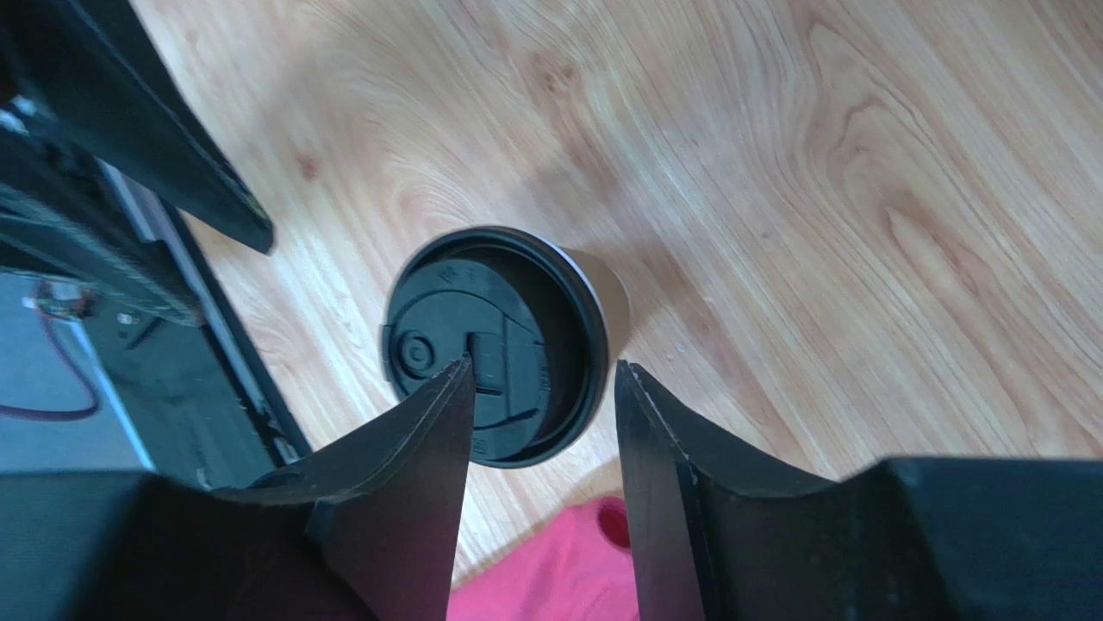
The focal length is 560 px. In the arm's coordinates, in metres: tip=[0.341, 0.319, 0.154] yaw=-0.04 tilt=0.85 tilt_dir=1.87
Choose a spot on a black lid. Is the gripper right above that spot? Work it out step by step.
Black lid: at (492, 298)
Going straight down, the gripper lands at: (580, 351)
Error right in the picture ≈ -0.025 m
Error up in the picture ≈ 0.018 m
Picture right, in the arm's axes = (cos(yaw), sin(yaw)) = (cos(-0.04), sin(-0.04)) = (0.999, -0.040)
Picture up, in the arm's axes = (-sin(yaw), cos(yaw)) = (0.040, 0.999)
Move = error right * picture right + error up * picture up = -0.025 * (0.999, -0.040) + 0.018 * (0.040, 0.999) = (-0.024, 0.019) m
Target = tip + move = (0.341, 0.319) + (-0.024, 0.019) = (0.317, 0.338) m
Length of the move = sqrt((-0.024)^2 + 0.019^2) = 0.031 m
Lined up (within 0.02 m)? 0.031 >= 0.02, so no
